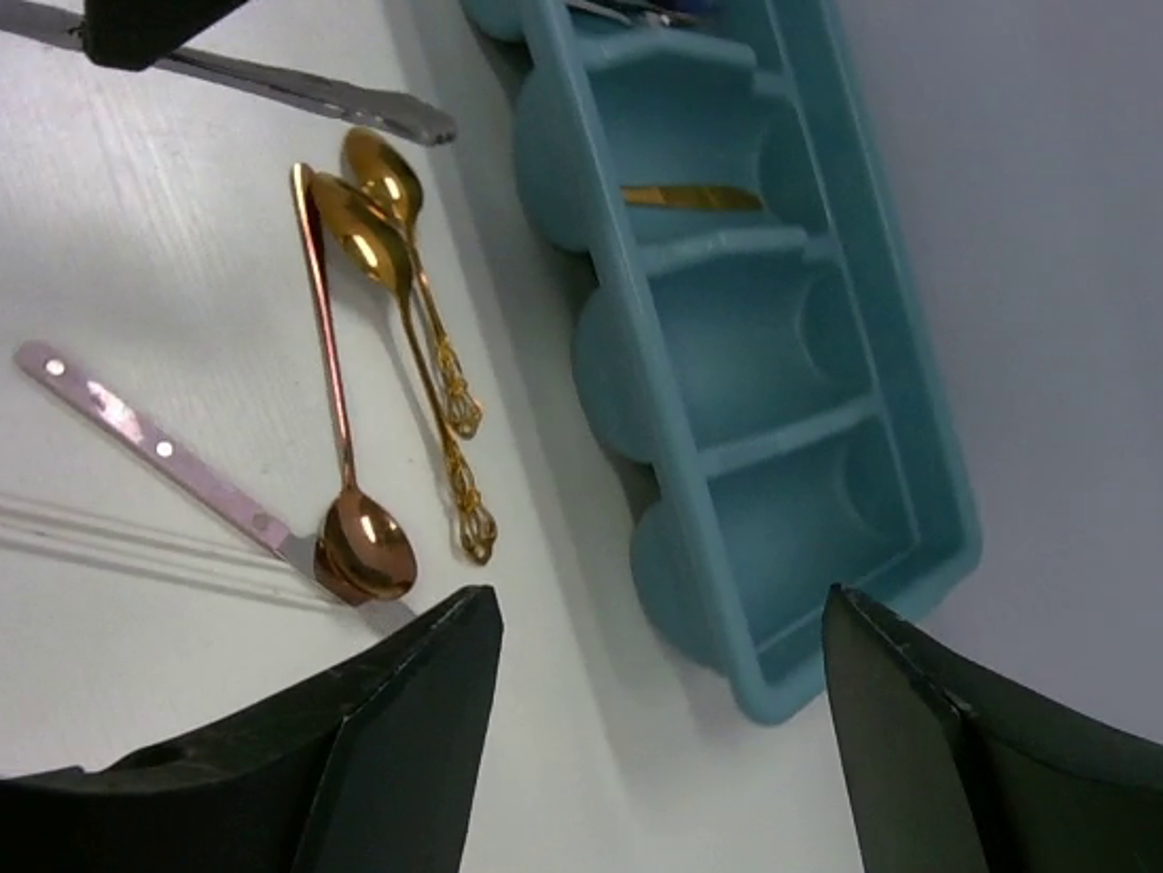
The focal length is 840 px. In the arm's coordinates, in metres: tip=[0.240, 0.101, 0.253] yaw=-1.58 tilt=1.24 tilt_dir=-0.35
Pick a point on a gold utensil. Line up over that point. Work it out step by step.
Gold utensil: at (388, 179)
Spot straight below the gripper: (207, 653)
Error right in the picture ≈ 0.051 m
Error up in the picture ≈ 0.230 m
Picture right, in the arm's axes = (cos(yaw), sin(yaw)) = (cos(-1.58), sin(-1.58)) = (-0.009, -1.000)
Picture up, in the arm's axes = (-sin(yaw), cos(yaw)) = (1.000, -0.009)
Move = error right * picture right + error up * picture up = 0.051 * (-0.009, -1.000) + 0.230 * (1.000, -0.009) = (0.230, -0.053) m
New position = tip + move = (0.240, 0.101) + (0.230, -0.053) = (0.470, 0.048) m
Distance to move = sqrt(0.230^2 + (-0.053)^2) = 0.236 m
Lined up to begin with (within 0.02 m)? 0.236 >= 0.02, so no
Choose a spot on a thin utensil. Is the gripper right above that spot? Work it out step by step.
Thin utensil: at (354, 221)
Spot straight below the gripper: (207, 653)
Error right in the picture ≈ 0.036 m
Error up in the picture ≈ 0.201 m
Picture right, in the arm's axes = (cos(yaw), sin(yaw)) = (cos(-1.58), sin(-1.58)) = (-0.009, -1.000)
Picture up, in the arm's axes = (-sin(yaw), cos(yaw)) = (1.000, -0.009)
Move = error right * picture right + error up * picture up = 0.036 * (-0.009, -1.000) + 0.201 * (1.000, -0.009) = (0.201, -0.038) m
New position = tip + move = (0.240, 0.101) + (0.201, -0.038) = (0.441, 0.063) m
Distance to move = sqrt(0.201^2 + (-0.038)^2) = 0.205 m
Lined up (within 0.02 m)? 0.205 >= 0.02, so no
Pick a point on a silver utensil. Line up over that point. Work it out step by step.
Silver utensil: at (39, 359)
Spot straight below the gripper: (207, 653)
Error right in the picture ≈ -0.071 m
Error up in the picture ≈ 0.103 m
Picture right, in the arm's axes = (cos(yaw), sin(yaw)) = (cos(-1.58), sin(-1.58)) = (-0.009, -1.000)
Picture up, in the arm's axes = (-sin(yaw), cos(yaw)) = (1.000, -0.009)
Move = error right * picture right + error up * picture up = -0.071 * (-0.009, -1.000) + 0.103 * (1.000, -0.009) = (0.104, 0.070) m
New position = tip + move = (0.240, 0.101) + (0.104, 0.070) = (0.344, 0.171) m
Distance to move = sqrt(0.104^2 + 0.070^2) = 0.125 m
Lined up to begin with (within 0.02 m)? 0.125 >= 0.02, so no
